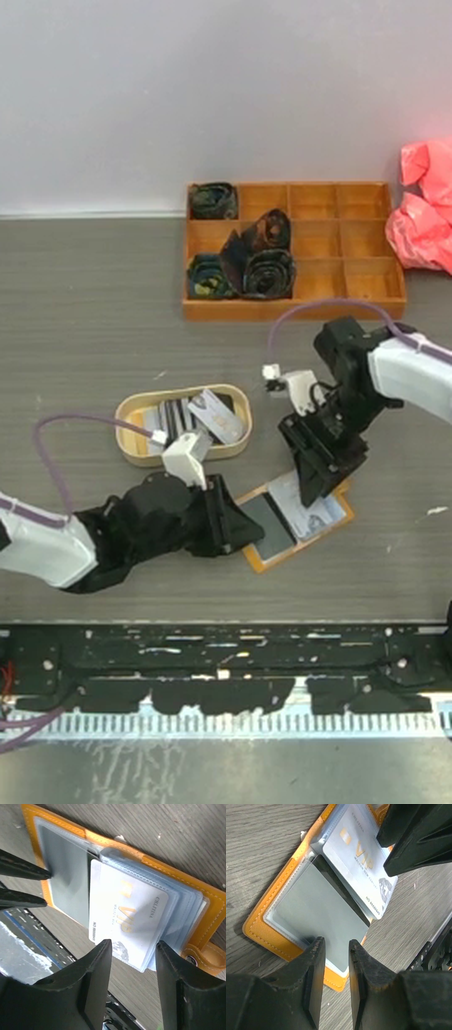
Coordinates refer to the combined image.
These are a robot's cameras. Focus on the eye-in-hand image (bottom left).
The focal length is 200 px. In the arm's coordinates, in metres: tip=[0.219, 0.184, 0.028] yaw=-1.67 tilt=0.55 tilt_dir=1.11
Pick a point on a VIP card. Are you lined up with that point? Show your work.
VIP card: pixel (128, 914)
Going straight down, the gripper lands at: (135, 940)
Error right in the picture ~ -0.006 m
Error up in the picture ~ 0.022 m
Picture right, in the arm's axes = (cos(yaw), sin(yaw)) = (cos(-1.67), sin(-1.67)) = (-0.099, -0.995)
Picture up, in the arm's axes = (-sin(yaw), cos(yaw)) = (0.995, -0.099)
Move = error right * picture right + error up * picture up = -0.006 * (-0.099, -0.995) + 0.022 * (0.995, -0.099) = (0.022, 0.004) m
Target = tip + move = (0.219, 0.184) + (0.022, 0.004) = (0.241, 0.188) m
Distance to move = sqrt(0.022**2 + 0.004**2) = 0.022 m
Lined up (within 0.02 m)? 0.022 >= 0.02, so no
